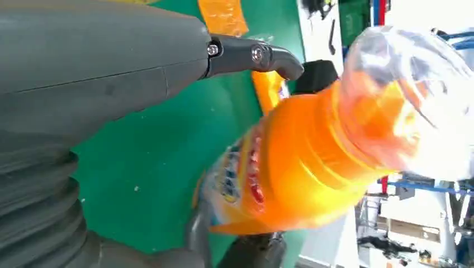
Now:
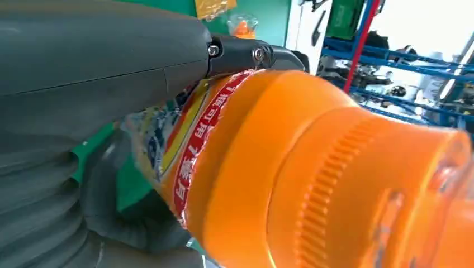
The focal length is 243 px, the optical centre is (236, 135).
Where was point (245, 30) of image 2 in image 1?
hidden
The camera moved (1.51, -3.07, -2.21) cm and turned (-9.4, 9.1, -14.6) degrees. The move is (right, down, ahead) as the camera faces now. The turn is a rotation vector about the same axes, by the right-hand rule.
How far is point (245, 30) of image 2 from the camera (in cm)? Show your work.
Match in image 1: hidden, so can't triangulate
Estimated depth ≈ 48.7 cm
